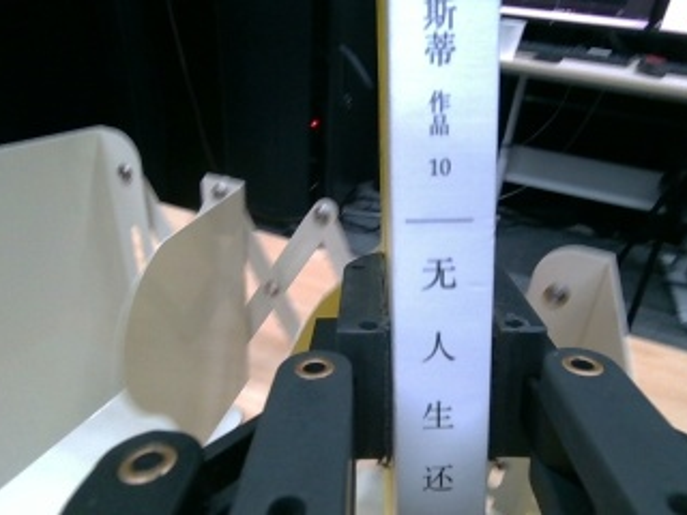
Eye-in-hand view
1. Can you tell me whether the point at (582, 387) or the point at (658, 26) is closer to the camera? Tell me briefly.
Should be the point at (582, 387).
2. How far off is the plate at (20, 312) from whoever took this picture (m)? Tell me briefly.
Somewhere near 0.242m.
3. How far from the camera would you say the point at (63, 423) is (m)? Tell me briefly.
0.283m or so.
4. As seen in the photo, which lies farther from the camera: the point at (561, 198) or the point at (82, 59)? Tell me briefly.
The point at (561, 198), I'd say.
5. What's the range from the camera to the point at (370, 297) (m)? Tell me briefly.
Around 0.088m.
